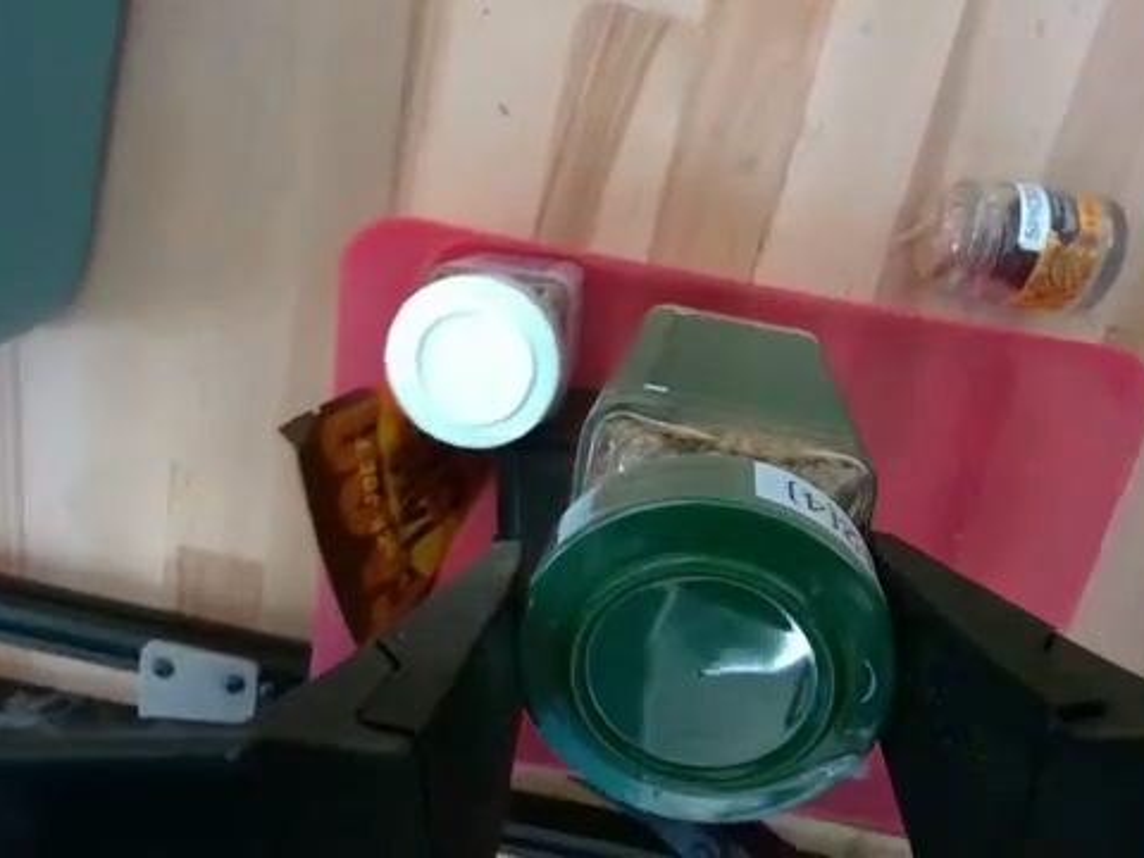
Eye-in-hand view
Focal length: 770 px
Operator: If the picture loses rows of pixels from its bottom, does the green-capped jar at column 709, row 623 outlast the white-capped jar at column 487, row 325?
Robot: no
Operator: If some code reports x(the spice jar at column 1021, row 241) < x(the green-capped jar at column 709, row 623) for this photo, which way across the image, right or left, does its x-axis run?
Robot: left
Operator: Going by the picture, should the brown packet at column 392, row 485 be shifted left or right to make it more off-centre?
Robot: left
Operator: To make the green-capped jar at column 709, row 623's bounding box enclose the spice jar at column 1021, row 241 as well, do you extend it on the left or right side?
Robot: right
